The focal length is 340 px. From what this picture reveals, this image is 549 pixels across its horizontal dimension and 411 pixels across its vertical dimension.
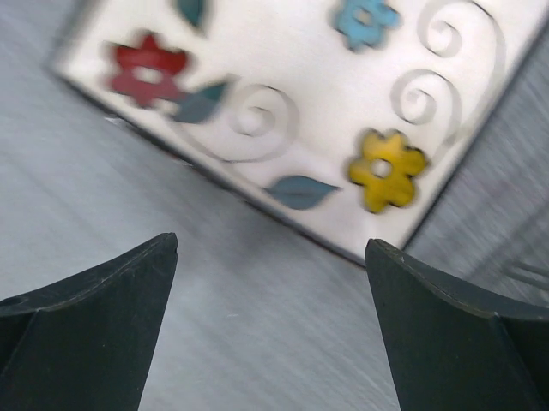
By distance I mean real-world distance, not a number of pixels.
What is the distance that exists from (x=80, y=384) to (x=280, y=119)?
0.157 meters

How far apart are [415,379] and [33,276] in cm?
19.8

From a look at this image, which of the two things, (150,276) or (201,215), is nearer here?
(150,276)

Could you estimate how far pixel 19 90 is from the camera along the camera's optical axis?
174 mm

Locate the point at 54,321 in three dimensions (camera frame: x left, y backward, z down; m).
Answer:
(0.045, -0.068, 0.024)

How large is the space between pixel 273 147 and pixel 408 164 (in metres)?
0.085

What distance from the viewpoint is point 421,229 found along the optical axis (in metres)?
0.217

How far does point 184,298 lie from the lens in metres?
0.200

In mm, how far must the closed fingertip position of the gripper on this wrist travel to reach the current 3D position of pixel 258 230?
53

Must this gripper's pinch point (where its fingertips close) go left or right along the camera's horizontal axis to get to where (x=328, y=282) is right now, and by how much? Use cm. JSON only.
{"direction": "right", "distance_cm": 3.6}

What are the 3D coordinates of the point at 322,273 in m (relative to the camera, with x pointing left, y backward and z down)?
(-0.030, -0.211, 0.043)

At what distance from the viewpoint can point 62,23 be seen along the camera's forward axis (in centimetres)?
17.3

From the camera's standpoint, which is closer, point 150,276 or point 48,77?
point 150,276

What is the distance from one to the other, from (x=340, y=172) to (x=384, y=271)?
0.091 metres

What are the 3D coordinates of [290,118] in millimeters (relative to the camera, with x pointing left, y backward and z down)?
(-9, -196, -51)

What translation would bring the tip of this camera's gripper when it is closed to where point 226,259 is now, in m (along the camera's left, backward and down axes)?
(0.027, -0.051, 0.015)

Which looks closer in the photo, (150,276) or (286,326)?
(150,276)

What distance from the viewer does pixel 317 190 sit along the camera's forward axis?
0.203m

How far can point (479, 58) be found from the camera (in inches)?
8.15

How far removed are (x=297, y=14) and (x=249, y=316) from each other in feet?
0.592

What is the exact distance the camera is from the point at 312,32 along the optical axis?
0.192 metres

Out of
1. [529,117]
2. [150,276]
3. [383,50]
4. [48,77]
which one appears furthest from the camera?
[529,117]

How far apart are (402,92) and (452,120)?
0.038 m

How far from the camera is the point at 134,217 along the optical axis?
0.190 metres

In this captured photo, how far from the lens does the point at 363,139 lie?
203 mm

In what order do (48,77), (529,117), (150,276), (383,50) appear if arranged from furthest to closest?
(529,117) > (383,50) > (48,77) > (150,276)

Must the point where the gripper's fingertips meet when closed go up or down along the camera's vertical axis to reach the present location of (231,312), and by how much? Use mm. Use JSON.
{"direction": "down", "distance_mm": 47}
